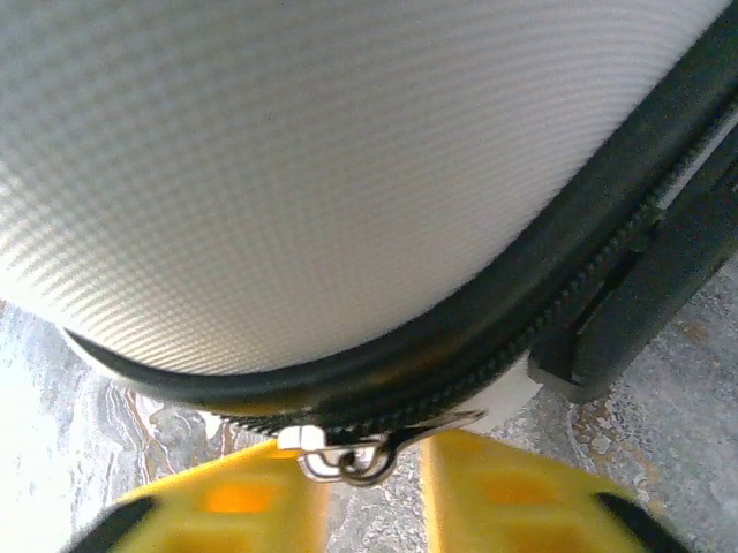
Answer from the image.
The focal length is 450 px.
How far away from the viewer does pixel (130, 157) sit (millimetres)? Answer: 29 mm
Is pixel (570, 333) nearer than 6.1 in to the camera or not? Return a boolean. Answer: True
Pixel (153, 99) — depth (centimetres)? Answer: 2.7 cm
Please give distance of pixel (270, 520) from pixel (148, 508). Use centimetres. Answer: 1.8 cm
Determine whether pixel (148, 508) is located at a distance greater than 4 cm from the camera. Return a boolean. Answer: True
